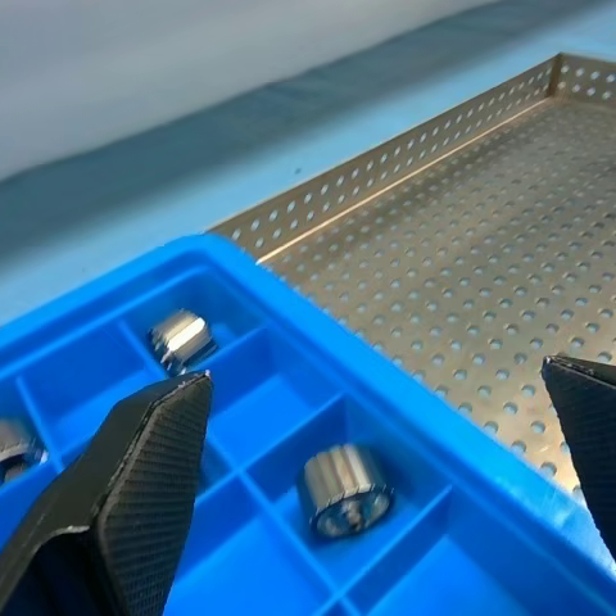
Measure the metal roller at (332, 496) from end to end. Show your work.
True size ~ 3.3 cm
Endpoints: (303, 511), (382, 472)
Apparent size = sqrt((382 - 303)**2 + (511 - 472)**2) = 88 px
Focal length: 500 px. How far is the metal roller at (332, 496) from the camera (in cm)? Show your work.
Depth = focal length * true size / apparent size = 500 * 3.3 / 88 = 18.8 cm
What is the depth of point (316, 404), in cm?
23.9
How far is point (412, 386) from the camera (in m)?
0.186
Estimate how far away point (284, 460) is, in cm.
20.0
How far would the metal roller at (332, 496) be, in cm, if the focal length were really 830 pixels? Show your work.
Depth = focal length * true size / apparent size = 830 * 3.3 / 88 = 31.1 cm
